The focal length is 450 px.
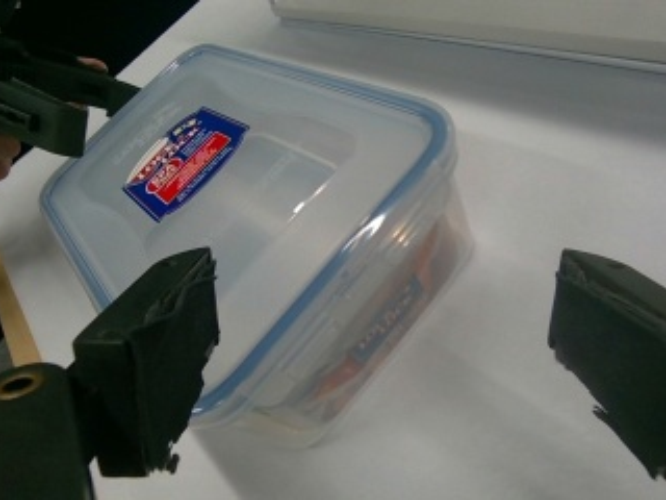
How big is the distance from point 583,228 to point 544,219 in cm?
1.5

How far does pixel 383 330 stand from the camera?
0.167 meters

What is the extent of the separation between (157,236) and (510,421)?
0.466ft

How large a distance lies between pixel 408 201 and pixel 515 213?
84mm

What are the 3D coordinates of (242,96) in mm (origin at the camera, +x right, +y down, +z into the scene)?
(-39, -66, 195)

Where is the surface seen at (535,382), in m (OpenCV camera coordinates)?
(0.070, 0.046, 0.155)

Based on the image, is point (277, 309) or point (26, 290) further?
point (26, 290)

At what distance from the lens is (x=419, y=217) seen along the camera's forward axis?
0.134 m

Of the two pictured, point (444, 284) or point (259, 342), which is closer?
point (259, 342)

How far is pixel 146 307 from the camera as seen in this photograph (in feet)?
0.233

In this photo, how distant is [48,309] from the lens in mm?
302

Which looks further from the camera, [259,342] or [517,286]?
[517,286]

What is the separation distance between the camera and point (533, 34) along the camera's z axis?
0.791 feet

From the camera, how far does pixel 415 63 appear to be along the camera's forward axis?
27.9cm

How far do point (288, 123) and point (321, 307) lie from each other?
79 millimetres

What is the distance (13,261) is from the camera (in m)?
0.356

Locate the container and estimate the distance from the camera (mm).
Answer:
[267, 228], 147 mm

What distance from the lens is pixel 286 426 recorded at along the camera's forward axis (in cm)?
18.1
